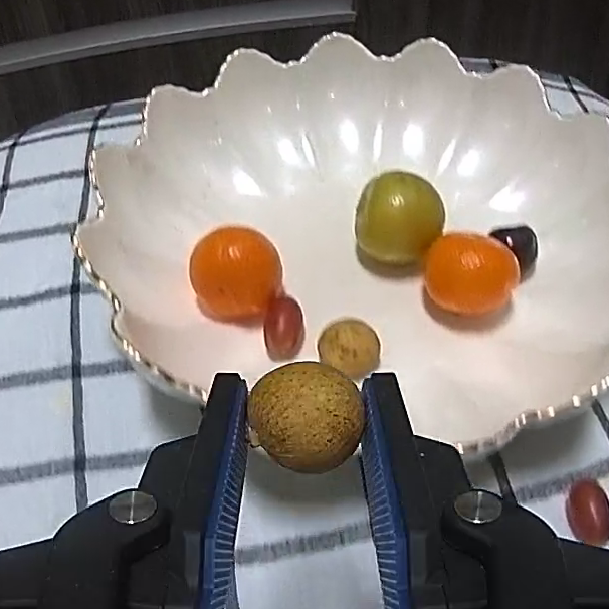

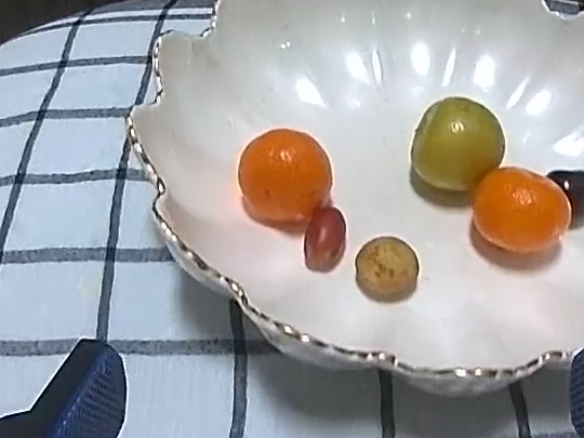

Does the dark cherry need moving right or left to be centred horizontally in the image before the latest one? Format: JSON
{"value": "left"}
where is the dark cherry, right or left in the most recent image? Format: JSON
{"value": "right"}
